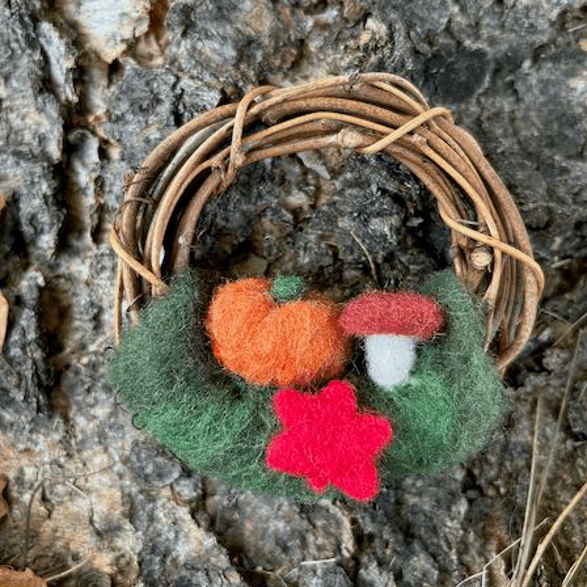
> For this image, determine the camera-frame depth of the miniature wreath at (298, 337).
6.4 in
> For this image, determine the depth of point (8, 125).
7.4 in
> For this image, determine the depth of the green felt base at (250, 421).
6.6 in
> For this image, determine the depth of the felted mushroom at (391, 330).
6.3 in
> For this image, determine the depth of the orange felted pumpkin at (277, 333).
6.4 in
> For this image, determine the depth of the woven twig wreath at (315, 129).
6.7 in
